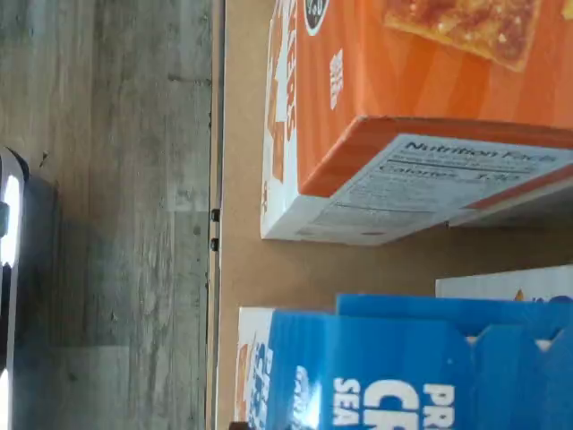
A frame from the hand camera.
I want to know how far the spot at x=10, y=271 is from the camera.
709 millimeters.

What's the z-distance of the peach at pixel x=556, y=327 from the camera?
No peach in view.

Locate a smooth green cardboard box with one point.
Not found.

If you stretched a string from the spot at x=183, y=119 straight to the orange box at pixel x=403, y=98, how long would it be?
991 millimeters.

